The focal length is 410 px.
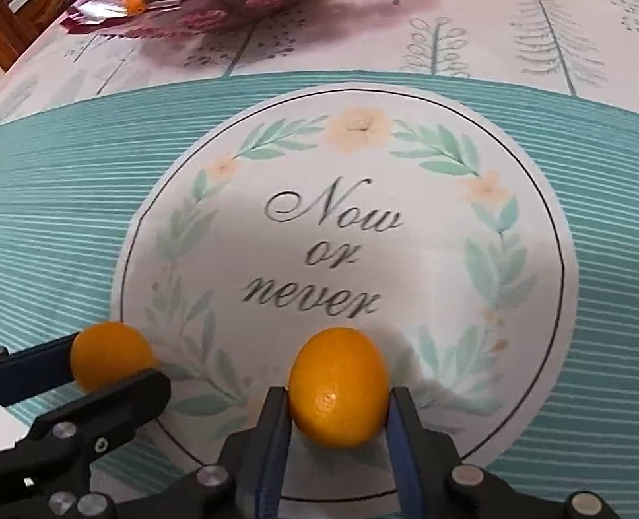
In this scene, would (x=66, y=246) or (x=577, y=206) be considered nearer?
(x=577, y=206)

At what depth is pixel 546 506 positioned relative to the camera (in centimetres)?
6.3

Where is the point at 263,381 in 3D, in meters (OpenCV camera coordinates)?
(-0.021, 0.044, 0.142)

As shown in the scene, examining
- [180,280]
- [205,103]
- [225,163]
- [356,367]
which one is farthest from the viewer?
[205,103]

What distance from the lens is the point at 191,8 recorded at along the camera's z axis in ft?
0.600

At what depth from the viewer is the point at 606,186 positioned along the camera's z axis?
0.490 feet

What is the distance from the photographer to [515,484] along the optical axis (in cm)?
10.7

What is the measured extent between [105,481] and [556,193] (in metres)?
0.231

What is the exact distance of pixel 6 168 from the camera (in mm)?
272

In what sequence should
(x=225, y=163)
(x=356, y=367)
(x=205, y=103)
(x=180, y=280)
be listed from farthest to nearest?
(x=205, y=103) → (x=225, y=163) → (x=180, y=280) → (x=356, y=367)

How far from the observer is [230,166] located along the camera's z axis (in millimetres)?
196

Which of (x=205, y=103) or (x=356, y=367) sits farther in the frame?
(x=205, y=103)

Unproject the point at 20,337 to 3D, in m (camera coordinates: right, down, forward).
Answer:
(-0.170, 0.039, 0.180)

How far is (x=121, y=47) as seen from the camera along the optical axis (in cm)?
31.2

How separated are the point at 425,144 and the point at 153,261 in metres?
0.138

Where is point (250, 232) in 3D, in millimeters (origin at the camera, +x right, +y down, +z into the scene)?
(-30, -12, 174)

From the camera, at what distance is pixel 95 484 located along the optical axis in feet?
0.440

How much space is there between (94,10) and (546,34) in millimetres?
343

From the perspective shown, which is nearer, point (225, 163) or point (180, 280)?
point (180, 280)

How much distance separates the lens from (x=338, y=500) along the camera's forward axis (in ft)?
0.384

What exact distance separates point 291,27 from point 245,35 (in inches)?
1.39

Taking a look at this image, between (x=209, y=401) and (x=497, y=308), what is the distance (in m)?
0.113

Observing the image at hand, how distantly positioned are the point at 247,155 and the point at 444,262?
0.111 meters
